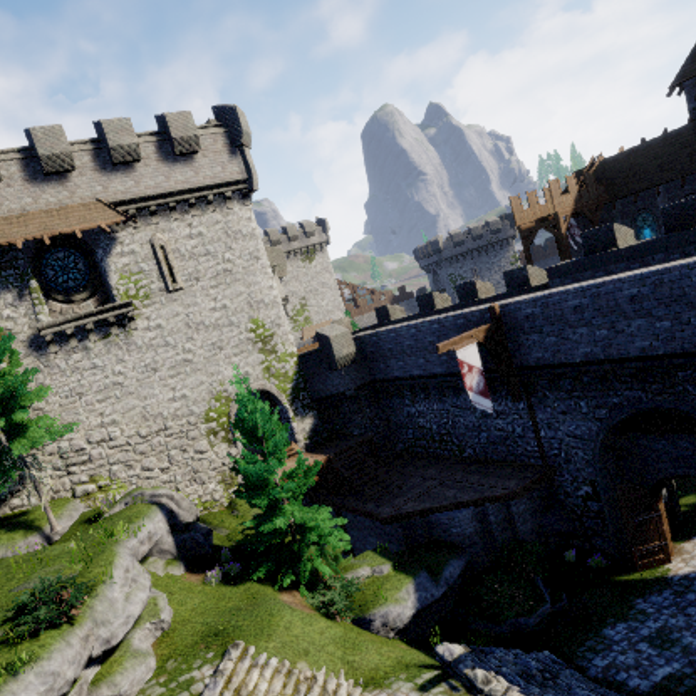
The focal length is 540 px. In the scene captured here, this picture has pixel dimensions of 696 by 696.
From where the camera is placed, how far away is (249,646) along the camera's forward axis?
13962mm

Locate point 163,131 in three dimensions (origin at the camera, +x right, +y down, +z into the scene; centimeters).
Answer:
(-885, -1010, 2564)

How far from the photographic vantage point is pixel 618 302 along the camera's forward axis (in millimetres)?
18606

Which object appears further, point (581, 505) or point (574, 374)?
point (581, 505)

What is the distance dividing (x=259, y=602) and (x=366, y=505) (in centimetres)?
853

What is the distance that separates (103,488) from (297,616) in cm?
1124

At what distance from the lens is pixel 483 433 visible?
25282 mm

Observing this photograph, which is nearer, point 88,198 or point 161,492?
point 161,492

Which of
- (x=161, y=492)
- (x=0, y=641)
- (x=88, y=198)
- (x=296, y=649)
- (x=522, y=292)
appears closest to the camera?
(x=0, y=641)

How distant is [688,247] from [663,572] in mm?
11589

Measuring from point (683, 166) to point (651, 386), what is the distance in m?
27.1

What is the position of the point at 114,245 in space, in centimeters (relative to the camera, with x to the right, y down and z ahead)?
(-1076, -463, 2405)

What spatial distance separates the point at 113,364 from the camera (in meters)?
23.4

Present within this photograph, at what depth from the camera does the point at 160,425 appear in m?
24.1

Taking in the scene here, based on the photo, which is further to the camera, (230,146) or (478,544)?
(230,146)

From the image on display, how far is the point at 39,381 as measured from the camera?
21.5 metres

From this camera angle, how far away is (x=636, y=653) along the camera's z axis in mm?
16119

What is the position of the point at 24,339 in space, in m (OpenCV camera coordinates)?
(-13.77, -0.36, 21.41)

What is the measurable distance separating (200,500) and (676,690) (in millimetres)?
18470

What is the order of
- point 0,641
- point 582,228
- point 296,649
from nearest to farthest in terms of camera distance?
point 0,641 → point 296,649 → point 582,228

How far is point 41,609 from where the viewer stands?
12251 millimetres

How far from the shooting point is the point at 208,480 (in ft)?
81.0

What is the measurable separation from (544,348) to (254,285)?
14.3 metres
